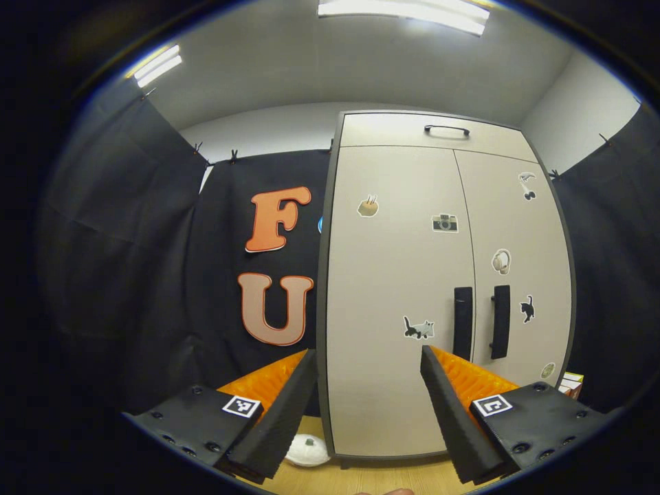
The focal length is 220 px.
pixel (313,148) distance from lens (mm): 1130
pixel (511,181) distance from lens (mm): 344
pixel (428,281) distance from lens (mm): 342
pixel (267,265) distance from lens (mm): 914
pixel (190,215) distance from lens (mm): 1003
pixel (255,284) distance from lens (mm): 901
